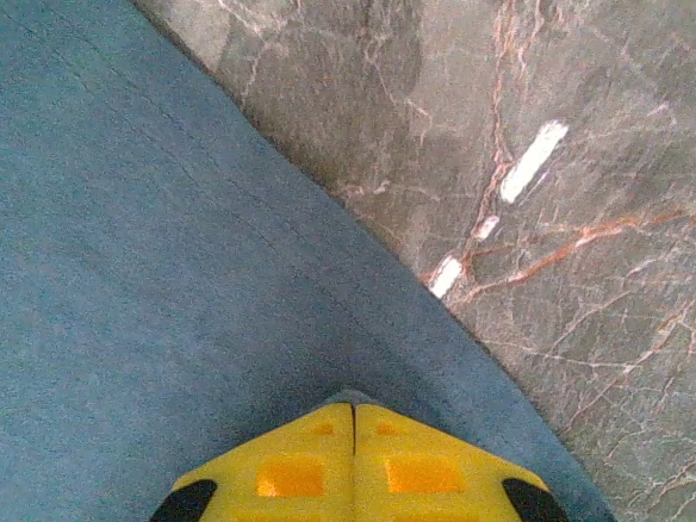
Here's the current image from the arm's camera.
What distance separates the spot at (331, 154) from the camera?
Options: 3.8 centimetres | 6.2 centimetres | 10.2 centimetres | 2.3 centimetres

10.2 centimetres

In three-dimensional space, how far apart are the spot at (374, 421) and the spot at (218, 119)?
Options: 6.9 centimetres | 3.5 centimetres

6.9 centimetres

What's the depth of the spot at (374, 421) in this frame?
Options: 17.2 centimetres | 8.3 centimetres

8.3 centimetres

what is distance of the spot at (509, 279) to the camera
Options: 19.5 centimetres | 11.5 centimetres | 33.0 centimetres

11.5 centimetres

Judging from the image, how far is the spot at (331, 154) from the spot at (622, 124)?
Options: 6.4 centimetres | 2.9 centimetres

6.4 centimetres

